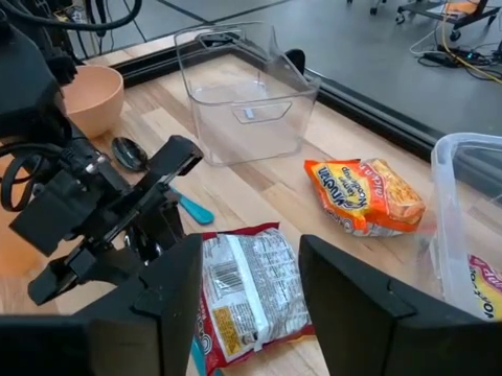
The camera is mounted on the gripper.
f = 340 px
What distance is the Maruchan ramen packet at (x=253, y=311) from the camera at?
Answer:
29.1 cm.
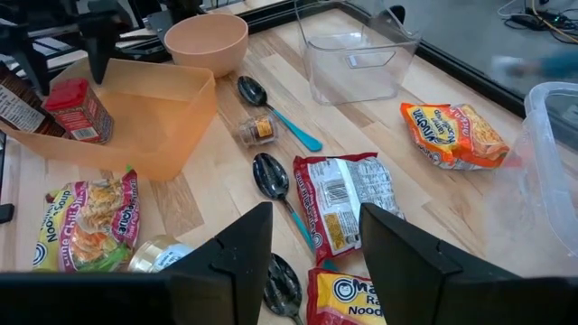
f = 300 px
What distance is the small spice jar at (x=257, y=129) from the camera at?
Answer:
41.8 cm.
